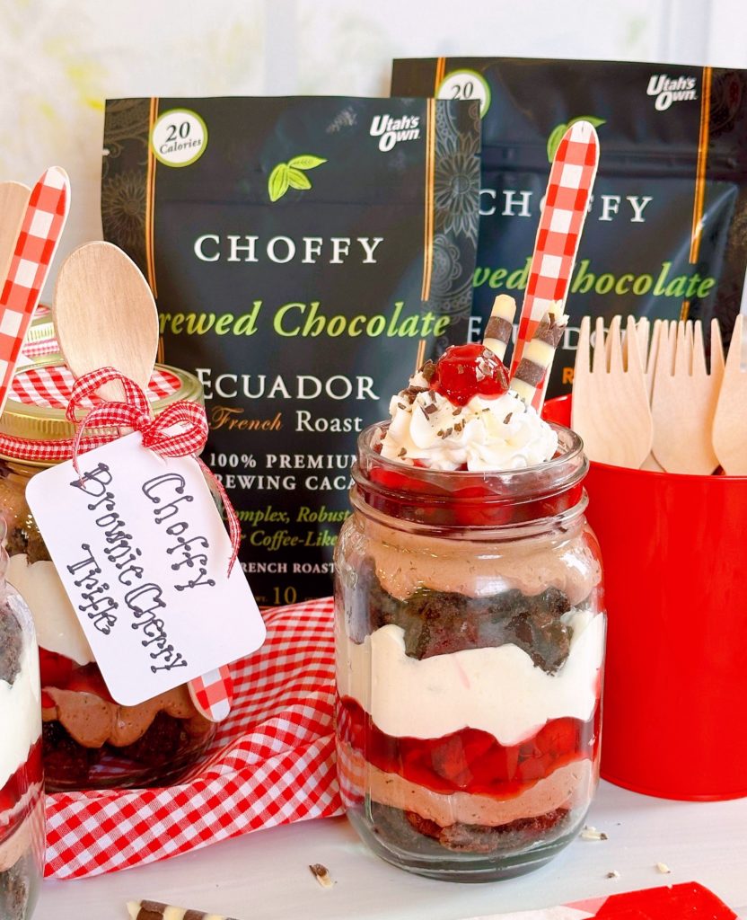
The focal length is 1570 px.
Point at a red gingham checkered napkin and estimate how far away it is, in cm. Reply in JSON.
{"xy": [236, 766], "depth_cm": 51.4}
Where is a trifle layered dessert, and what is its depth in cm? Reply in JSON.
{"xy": [469, 628], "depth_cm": 45.8}
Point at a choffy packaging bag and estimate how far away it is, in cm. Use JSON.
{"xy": [296, 285], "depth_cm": 61.1}
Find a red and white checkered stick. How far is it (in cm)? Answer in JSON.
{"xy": [558, 234], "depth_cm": 49.7}
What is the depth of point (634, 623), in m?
0.515
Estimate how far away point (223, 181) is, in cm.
60.1
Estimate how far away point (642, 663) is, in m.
0.518
